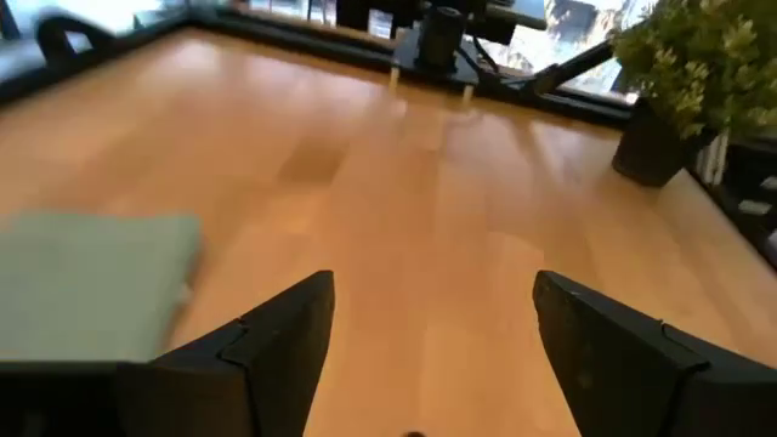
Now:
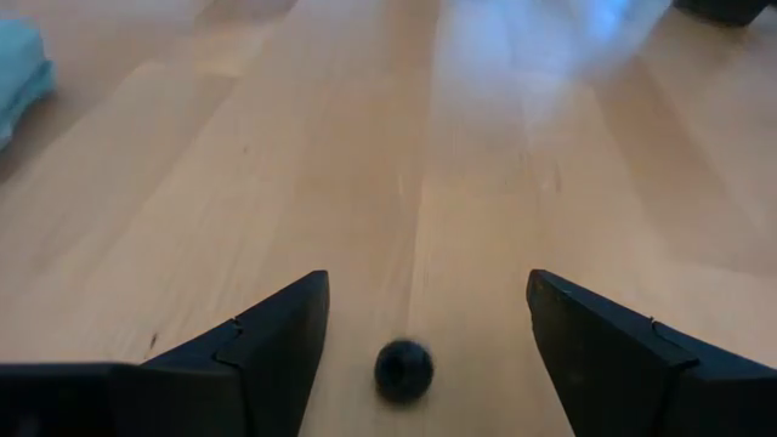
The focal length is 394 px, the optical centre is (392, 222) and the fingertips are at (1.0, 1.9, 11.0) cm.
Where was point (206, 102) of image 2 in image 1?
[289, 256]
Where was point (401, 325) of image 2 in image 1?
[412, 423]
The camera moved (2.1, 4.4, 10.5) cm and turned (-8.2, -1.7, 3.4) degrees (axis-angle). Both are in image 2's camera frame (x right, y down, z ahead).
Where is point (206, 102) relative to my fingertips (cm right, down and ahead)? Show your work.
Same point in image 1: (289, 256)
Lens distortion: small
Corrected for the turn = (289, 256) rotated by (8.2, 1.7, -3.4) degrees = (302, 205)
Shift in y = 205 − 102 = 103 px
Pixels from centre = 205 − 222 = -17 px
Depth = (focal length × move down − pixels from centre × move ahead) ÷ shift = (394 × 4.4 − (-17) × 10.5) ÷ 103 = (1733.6 − (-178.5)) ÷ 103 = 1912.1 ÷ 103 = 18.6 cm
Right of the camera = (x − centre x) × depth ÷ focal length = (206 − 392) × 18.6 ÷ 394 = -8.8 cm
Down from the camera = (y − centre y) × depth ÷ focal length = (102 − 222) × 18.6 ÷ 394 = -5.7 cm
From the fingertips = (right, down, depth) − fingertips = (-8.8, -5.7, 18.6) − (1.0, 1.9, 11.0) = (-9.8, -7.6, 7.6) cm
Between the fingers? no
